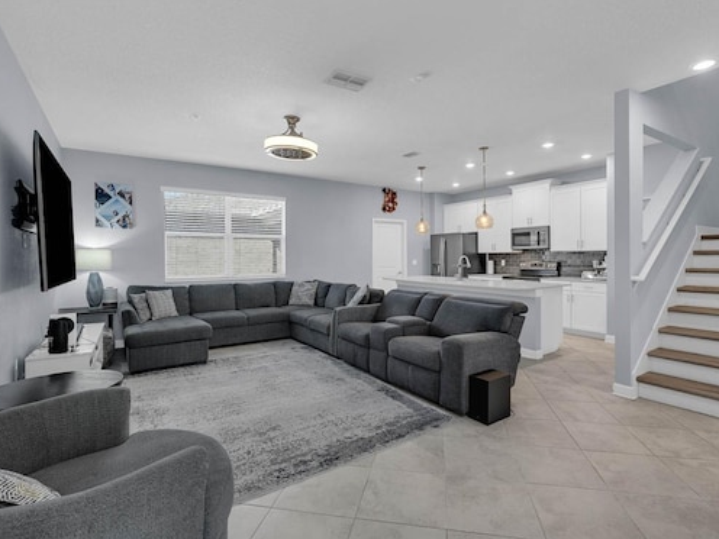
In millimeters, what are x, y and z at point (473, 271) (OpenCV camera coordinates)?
(2357, 35, 7997)

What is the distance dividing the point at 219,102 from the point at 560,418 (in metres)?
3.98

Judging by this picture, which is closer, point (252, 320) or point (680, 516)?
point (680, 516)

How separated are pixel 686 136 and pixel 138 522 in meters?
5.44

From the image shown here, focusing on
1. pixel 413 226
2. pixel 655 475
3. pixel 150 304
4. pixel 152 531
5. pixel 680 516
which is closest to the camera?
pixel 152 531

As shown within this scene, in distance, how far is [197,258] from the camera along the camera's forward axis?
6211 mm

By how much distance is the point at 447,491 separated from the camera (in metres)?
2.11

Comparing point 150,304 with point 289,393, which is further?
point 150,304

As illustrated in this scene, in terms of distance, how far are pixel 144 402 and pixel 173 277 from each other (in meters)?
2.87

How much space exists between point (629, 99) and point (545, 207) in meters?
3.50

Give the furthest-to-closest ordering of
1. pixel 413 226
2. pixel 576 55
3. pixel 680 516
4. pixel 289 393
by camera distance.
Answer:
pixel 413 226 → pixel 289 393 → pixel 576 55 → pixel 680 516

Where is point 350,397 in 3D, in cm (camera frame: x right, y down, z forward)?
(-8, 112, 348)

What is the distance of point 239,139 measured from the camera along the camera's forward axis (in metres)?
4.80

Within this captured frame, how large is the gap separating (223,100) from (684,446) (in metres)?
4.46

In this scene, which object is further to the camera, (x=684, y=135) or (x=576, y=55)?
(x=684, y=135)

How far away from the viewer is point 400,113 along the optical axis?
3948 millimetres

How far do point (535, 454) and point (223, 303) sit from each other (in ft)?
15.5

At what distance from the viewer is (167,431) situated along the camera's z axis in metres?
1.81

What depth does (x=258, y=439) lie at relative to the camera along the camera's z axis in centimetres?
274

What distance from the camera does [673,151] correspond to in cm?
503

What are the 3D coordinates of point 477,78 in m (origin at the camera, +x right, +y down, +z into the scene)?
(0.99, -1.59, 3.18)

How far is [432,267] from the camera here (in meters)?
8.96

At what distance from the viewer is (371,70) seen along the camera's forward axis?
3.03 metres
